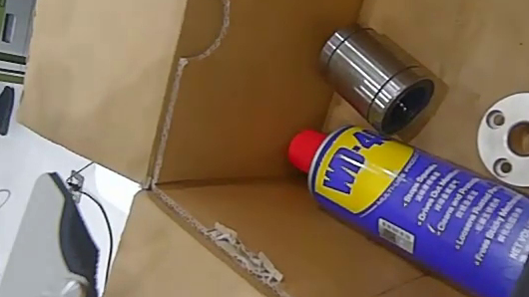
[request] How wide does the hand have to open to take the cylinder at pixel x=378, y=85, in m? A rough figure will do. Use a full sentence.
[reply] The real width of the cylinder at pixel x=378, y=85 is roughly 0.05 m.
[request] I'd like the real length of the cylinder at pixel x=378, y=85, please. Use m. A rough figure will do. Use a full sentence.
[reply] At its longest, the cylinder at pixel x=378, y=85 measures roughly 0.09 m.
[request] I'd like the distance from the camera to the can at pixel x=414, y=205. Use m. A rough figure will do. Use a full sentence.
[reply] The z-distance from the camera to the can at pixel x=414, y=205 is 0.28 m.
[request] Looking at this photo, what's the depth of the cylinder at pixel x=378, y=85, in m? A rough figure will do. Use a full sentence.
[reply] The picture puts the cylinder at pixel x=378, y=85 at a depth of 0.31 m.
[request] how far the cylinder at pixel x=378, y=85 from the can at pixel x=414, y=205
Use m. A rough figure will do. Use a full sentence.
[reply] The direct distance between the cylinder at pixel x=378, y=85 and the can at pixel x=414, y=205 works out to 0.08 m.
